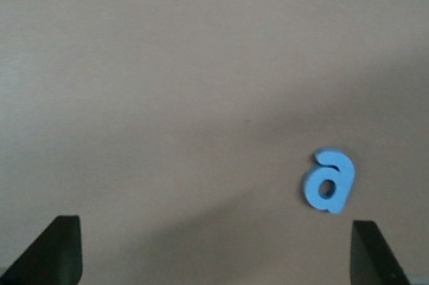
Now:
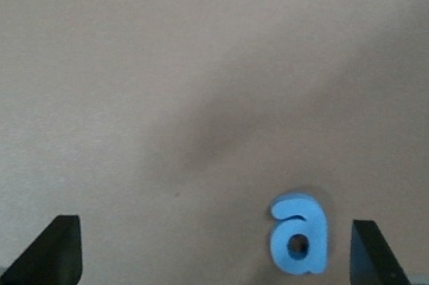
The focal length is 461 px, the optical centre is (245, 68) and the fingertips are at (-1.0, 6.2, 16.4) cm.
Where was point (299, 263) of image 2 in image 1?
[324, 201]
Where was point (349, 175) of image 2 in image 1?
[379, 149]
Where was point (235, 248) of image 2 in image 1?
[276, 177]
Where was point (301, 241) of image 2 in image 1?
[330, 186]
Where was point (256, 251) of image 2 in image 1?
[292, 184]
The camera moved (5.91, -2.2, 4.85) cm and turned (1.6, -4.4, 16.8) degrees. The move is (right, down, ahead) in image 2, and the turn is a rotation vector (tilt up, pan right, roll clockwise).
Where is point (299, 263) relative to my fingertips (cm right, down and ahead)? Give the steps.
Match in image 1: (324, 201)
Lens distortion: small
Corrected for the turn = (324, 201) rotated by (-1.6, 4.4, -16.8) degrees = (400, 183)
Shift in x = 400 − 299 = 101 px
Pixels from centre = 400 − 245 = 155 px
Depth = (focal length × move right − pixels from centre × move ahead) ÷ shift = (461 × 5.91 − 155 × 4.85) ÷ 101 = (2724.51 − 751.75) ÷ 101 = 1972.76 ÷ 101 = 19.5 cm
Right of the camera = (x − centre x) × depth ÷ focal length = (299 − 245) × 19.5 ÷ 461 = 2.3 cm
Down from the camera = (y − centre y) × depth ÷ focal length = (263 − 68) × 19.5 ÷ 461 = 8.2 cm
Offset = (right, down, depth) − fingertips = (2.3, 8.2, 19.5) − (-1.0, 6.2, 16.4) = (3.3, 2.0, 3.1) cm
Is that point where the fingertips would close? no
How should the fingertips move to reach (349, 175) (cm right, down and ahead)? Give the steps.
Match in image 1: (379, 149)
Lens distortion: small
Corrected for the turn = (379, 149) rotated by (-1.6, 4.4, -16.8) degrees = (439, 116)
Shift in x = 439 − 349 = 90 px
Pixels from centre = 439 − 245 = 194 px
Depth = (focal length × move right − pixels from centre × move ahead) ÷ shift = (461 × 5.91 − 194 × 4.85) ÷ 90 = (2724.51 − 940.9) ÷ 90 = 1783.61 ÷ 90 = 19.8 cm
Right of the camera = (x − centre x) × depth ÷ focal length = (349 − 245) × 19.8 ÷ 461 = 4.5 cm
Down from the camera = (y − centre y) × depth ÷ focal length = (175 − 68) × 19.8 ÷ 461 = 4.6 cm
Offset = (right, down, depth) − fingertips = (4.5, 4.6, 19.8) − (-1.0, 6.2, 16.4) = (5.5, -1.6, 3.4) cm
Is that point where the fingertips would close? no
